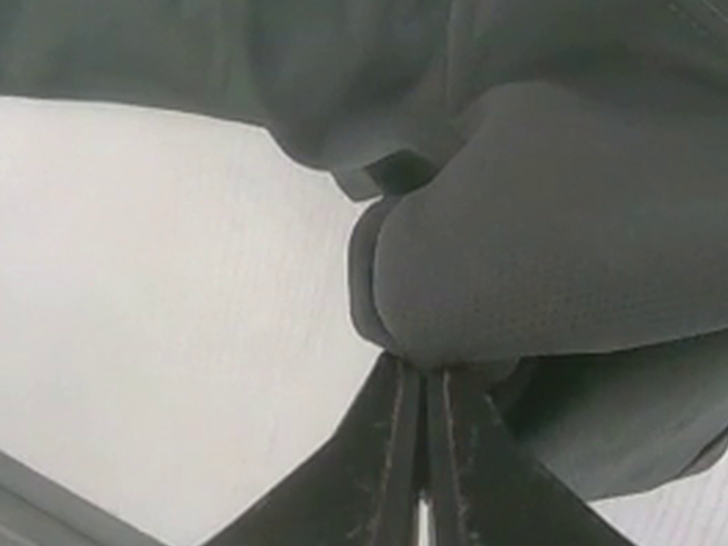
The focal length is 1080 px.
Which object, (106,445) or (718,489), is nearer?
(718,489)

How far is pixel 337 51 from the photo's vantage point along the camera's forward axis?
345 mm

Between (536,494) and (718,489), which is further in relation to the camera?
(718,489)

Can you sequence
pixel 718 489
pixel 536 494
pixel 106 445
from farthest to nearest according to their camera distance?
pixel 106 445, pixel 718 489, pixel 536 494

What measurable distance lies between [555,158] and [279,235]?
8.77 inches

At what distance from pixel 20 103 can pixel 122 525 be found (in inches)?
7.38

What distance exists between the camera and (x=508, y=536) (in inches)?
3.30

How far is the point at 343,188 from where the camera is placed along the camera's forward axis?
0.380 meters

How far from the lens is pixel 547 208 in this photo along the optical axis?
6.87 inches

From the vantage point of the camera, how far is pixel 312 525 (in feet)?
0.286

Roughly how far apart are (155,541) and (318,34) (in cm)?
24.4

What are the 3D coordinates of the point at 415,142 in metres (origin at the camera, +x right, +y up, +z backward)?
(0.016, 0.041, -0.335)

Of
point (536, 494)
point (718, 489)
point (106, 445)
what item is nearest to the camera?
point (536, 494)

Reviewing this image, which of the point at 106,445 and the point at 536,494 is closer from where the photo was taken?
the point at 536,494

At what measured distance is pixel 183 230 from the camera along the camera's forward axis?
0.422m

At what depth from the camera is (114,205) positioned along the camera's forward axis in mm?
435

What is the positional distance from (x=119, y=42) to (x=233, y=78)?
0.178 feet

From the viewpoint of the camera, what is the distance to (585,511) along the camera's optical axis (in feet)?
0.293

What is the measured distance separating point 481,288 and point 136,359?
1.051 feet

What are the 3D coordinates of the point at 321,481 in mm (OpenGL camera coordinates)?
(-4, -19, -98)

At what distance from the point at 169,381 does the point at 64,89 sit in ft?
0.406

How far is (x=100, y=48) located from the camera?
406 millimetres

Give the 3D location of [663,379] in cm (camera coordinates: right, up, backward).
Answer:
(5.4, -1.9, -19.1)
